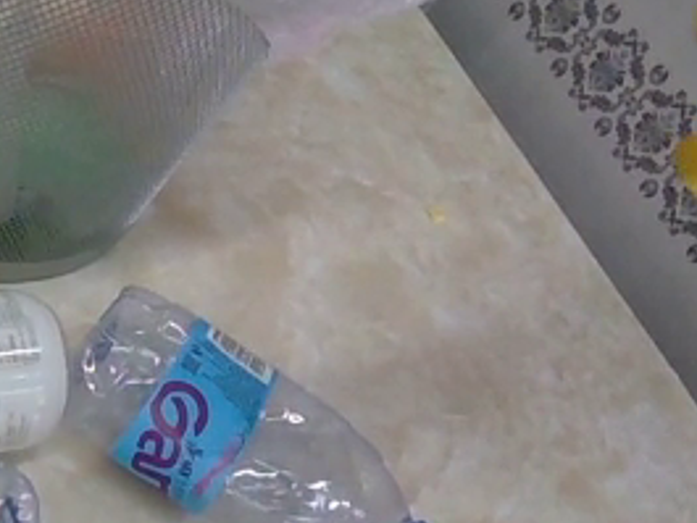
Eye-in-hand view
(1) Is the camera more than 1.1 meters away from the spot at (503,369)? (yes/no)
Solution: no
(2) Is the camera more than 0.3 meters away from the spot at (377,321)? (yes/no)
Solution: yes
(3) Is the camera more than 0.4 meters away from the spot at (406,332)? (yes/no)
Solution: yes
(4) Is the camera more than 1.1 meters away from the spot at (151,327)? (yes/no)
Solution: no
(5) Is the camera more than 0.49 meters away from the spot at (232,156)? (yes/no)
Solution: yes
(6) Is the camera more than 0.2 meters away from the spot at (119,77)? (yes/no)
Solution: yes
